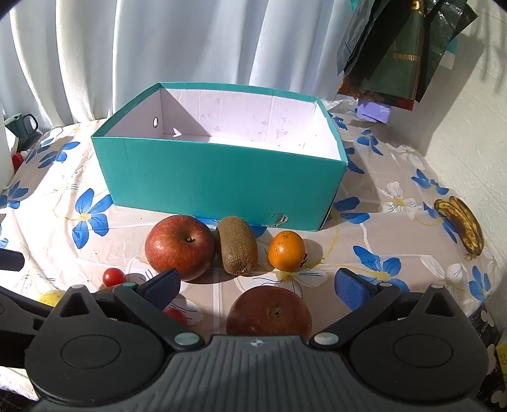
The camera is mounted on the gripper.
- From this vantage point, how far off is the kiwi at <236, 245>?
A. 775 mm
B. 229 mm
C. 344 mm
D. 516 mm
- B. 229 mm
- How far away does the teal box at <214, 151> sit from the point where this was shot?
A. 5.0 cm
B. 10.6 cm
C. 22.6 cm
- C. 22.6 cm
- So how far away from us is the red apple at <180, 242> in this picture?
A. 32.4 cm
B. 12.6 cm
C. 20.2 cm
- C. 20.2 cm
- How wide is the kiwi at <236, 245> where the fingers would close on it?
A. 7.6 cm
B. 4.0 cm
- B. 4.0 cm
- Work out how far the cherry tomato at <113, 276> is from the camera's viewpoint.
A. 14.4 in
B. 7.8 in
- B. 7.8 in
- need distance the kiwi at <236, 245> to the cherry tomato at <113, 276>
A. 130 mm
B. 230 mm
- A. 130 mm
